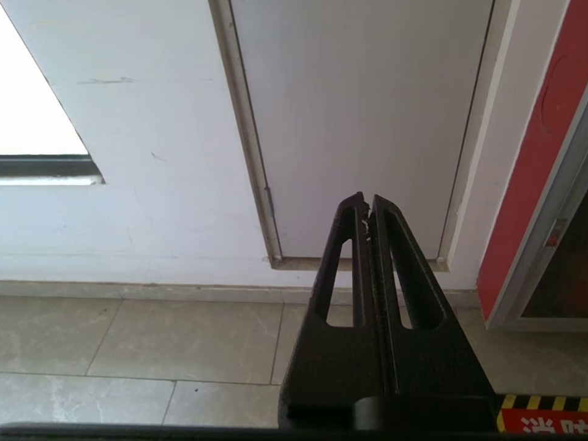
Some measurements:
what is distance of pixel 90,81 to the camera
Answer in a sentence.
From where the picture was taken, pixel 90,81 is about 92.4 cm away.
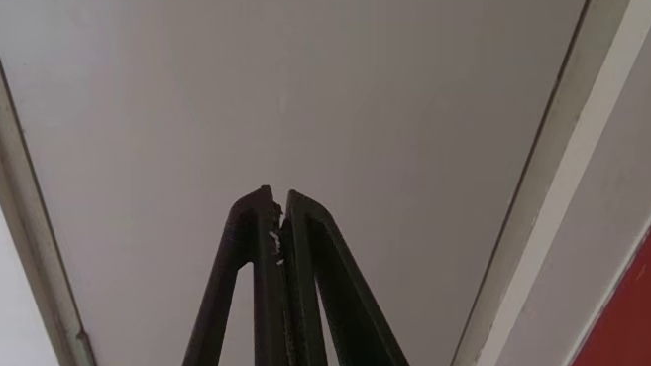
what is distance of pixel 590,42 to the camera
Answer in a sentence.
From where the picture was taken, pixel 590,42 is about 59.7 cm away.
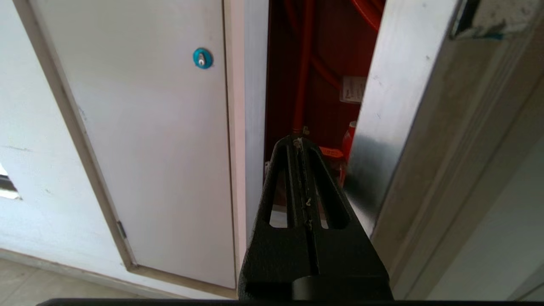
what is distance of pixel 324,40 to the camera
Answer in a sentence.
From where the picture was taken, pixel 324,40 is about 56.1 cm away.
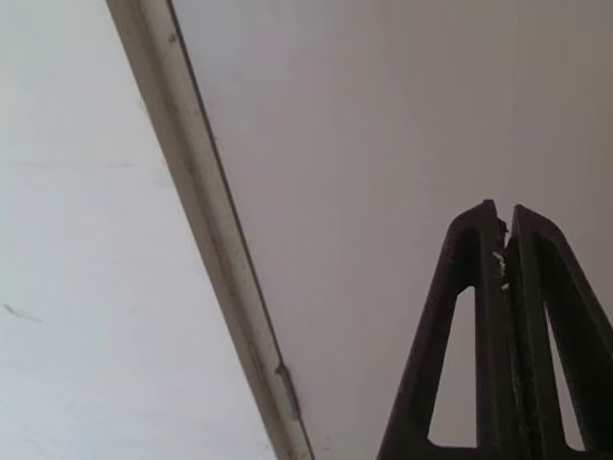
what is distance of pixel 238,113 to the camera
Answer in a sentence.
From where the picture was taken, pixel 238,113 is about 64.4 cm away.
